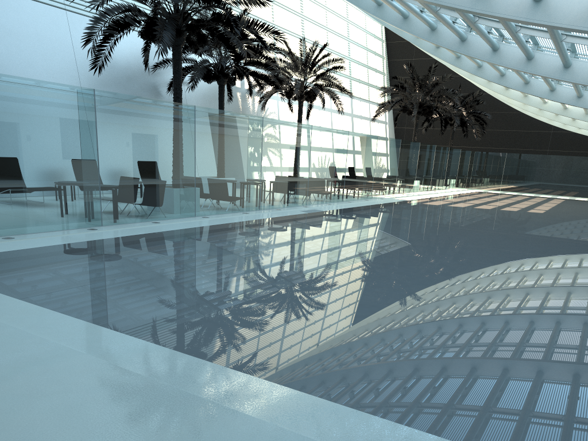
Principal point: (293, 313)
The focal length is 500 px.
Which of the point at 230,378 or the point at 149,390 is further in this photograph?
the point at 230,378

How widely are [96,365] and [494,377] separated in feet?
10.7

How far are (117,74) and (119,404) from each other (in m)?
17.8

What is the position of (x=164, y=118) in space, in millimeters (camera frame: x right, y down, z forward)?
(-2917, -4407, 11276)

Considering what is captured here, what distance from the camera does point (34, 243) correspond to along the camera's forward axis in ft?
27.9

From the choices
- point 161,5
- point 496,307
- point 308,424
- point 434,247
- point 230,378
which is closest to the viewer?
point 308,424

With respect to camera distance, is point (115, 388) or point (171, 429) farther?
point (115, 388)

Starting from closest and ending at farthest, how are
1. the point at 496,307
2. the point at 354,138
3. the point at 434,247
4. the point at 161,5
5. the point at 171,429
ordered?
1. the point at 171,429
2. the point at 496,307
3. the point at 434,247
4. the point at 161,5
5. the point at 354,138

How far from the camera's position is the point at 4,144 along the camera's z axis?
8.46 m

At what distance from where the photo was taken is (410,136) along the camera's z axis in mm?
39715

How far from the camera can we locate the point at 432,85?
2706 centimetres

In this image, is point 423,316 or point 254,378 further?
point 423,316

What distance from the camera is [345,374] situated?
4.11 meters

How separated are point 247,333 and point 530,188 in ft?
117

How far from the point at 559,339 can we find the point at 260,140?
11.2 meters

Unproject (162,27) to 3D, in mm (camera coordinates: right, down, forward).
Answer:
(-3125, -6820, 11922)

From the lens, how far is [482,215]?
1814 centimetres

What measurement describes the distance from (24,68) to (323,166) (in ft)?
32.1

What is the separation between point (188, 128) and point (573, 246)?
960 centimetres

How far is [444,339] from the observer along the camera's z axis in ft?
16.6

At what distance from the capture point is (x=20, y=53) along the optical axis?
48.8ft

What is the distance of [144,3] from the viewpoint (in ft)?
41.0

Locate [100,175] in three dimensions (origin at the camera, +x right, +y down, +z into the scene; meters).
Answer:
(-3.94, -2.80, 10.17)
